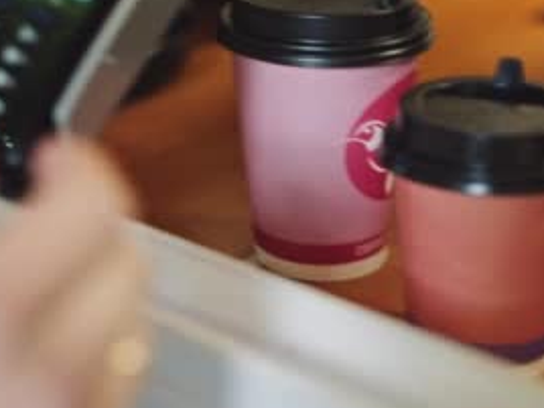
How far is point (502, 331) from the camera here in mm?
504

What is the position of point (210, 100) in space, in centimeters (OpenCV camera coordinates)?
(-4, -7, 85)

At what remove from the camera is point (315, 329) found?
446 millimetres

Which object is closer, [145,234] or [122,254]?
[122,254]

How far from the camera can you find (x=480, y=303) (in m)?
0.50

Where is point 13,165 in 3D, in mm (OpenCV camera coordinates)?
(-102, -15, 488)

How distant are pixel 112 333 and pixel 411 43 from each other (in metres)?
0.24

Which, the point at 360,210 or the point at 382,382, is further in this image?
the point at 360,210

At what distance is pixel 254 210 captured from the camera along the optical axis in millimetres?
606

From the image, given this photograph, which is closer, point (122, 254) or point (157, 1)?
point (122, 254)

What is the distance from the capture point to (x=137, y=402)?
49 cm

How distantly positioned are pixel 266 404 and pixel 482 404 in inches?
3.0

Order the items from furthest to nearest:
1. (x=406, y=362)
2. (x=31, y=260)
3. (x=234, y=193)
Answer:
(x=234, y=193)
(x=406, y=362)
(x=31, y=260)

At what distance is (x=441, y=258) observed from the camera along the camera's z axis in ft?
1.63

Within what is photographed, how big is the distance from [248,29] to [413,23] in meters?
0.07

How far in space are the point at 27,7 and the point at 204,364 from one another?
0.16 m

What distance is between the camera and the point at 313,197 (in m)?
0.58

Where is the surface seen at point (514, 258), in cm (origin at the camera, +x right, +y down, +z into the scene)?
(9, 2, 49)

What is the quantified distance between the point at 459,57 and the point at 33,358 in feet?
2.14

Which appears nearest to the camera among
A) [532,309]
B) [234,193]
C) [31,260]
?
[31,260]

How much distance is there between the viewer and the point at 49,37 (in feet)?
1.60

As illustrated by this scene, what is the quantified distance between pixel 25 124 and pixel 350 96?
0.15 metres

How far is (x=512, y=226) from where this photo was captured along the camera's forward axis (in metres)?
0.48
